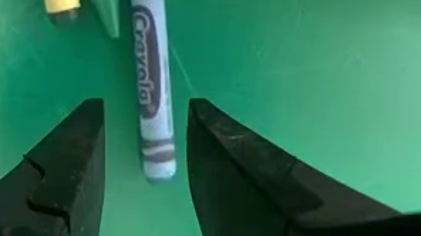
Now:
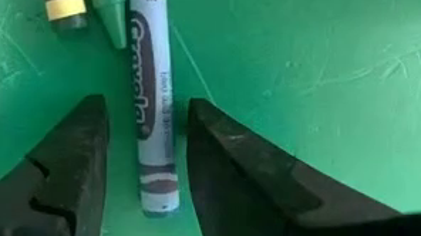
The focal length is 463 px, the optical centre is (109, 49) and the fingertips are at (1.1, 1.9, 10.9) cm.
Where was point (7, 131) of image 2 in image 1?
[10, 107]
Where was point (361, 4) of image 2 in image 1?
[339, 2]
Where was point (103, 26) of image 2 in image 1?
[98, 19]
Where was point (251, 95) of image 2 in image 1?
[239, 82]
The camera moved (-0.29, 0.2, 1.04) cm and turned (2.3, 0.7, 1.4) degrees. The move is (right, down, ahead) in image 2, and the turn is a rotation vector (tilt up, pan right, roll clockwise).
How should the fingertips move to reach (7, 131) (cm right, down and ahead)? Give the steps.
In image 1: (10, 107)
Lens distortion: small
With the camera's turn undone = (10, 107) rotated by (-2.3, -0.7, -1.4) degrees = (5, 129)
Shift in x = 5 - 7 = -2 px, too small to triangulate
Estimated depth ≈ 10.3 cm
Right of the camera = (x - centre x) · depth / focal length = (7 - 109) · 10.3 / 463 = -2.3 cm
Down from the camera = (y - centre y) · depth / focal length = (131 - 49) · 10.3 / 463 = 1.8 cm
From the fingertips = (right, down, depth) - fingertips = (-2.3, 1.8, 10.3) - (1.1, 1.9, 10.9) = (-3.4, -0.1, -0.6) cm
Between the fingers? maybe
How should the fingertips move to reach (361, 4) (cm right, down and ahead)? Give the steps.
In image 1: (339, 2)
Lens distortion: small
With the camera's turn undone = (339, 2) rotated by (-2.3, -0.7, -1.4) degrees = (330, 15)
Shift in x = 330 - 361 = -31 px
Pixels from centre = 330 - 109 = 221 px
Depth = (focal length · move right - pixels from centre · move ahead) / shift = (463 · (-0.29) - 221 · 1.04) / (-31) = (-134.27 - 229.84) / (-31) = -364.11 / (-31) = 11.7 cm
Right of the camera = (x - centre x) · depth / focal length = (361 - 109) · 11.7 / 463 = 6.4 cm
Down from the camera = (y - centre y) · depth / focal length = (4 - 49) · 11.7 / 463 = -1.1 cm
From the fingertips = (right, down, depth) - fingertips = (6.4, -1.1, 11.7) - (1.1, 1.9, 10.9) = (5.3, -3.0, 0.8) cm
Between the fingers? no
